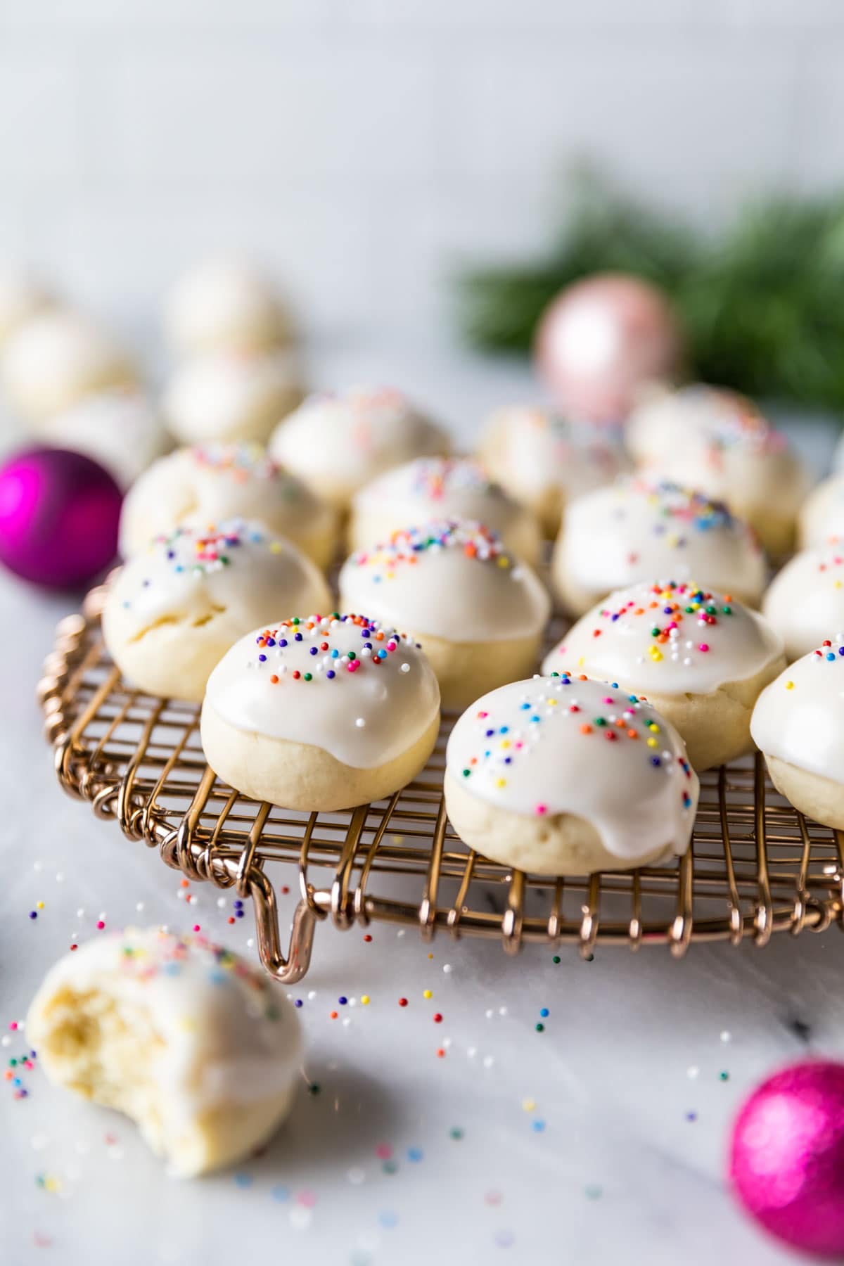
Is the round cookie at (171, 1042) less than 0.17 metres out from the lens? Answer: Nope
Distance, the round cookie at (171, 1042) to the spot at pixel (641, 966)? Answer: Approximately 0.092 metres
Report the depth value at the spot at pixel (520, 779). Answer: Approximately 0.301 metres
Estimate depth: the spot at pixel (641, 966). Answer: Approximately 0.321 metres
